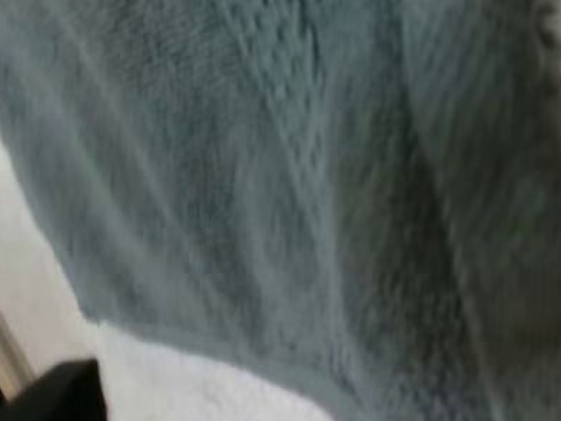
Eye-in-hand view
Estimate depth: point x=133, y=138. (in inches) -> 7.6 in
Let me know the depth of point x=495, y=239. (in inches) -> 4.5 in
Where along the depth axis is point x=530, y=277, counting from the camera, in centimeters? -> 11.5 cm
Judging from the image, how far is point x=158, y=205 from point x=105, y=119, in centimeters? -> 2.6 cm
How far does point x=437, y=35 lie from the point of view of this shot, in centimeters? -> 10.8 cm
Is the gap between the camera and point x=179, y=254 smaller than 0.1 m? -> no
